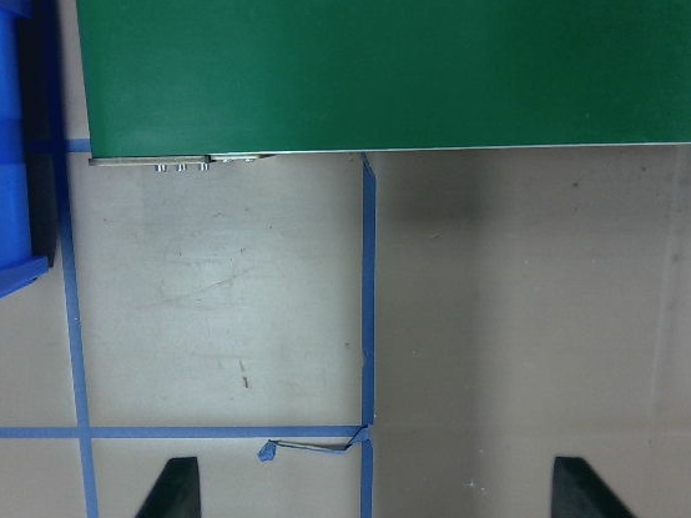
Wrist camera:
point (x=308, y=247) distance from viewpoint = 45.8 centimetres
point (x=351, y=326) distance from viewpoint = 47.1 centimetres
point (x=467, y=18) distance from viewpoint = 36.0 centimetres
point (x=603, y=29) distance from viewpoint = 36.4 centimetres
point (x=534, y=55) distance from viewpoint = 36.5 centimetres
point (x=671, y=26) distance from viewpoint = 36.5 centimetres
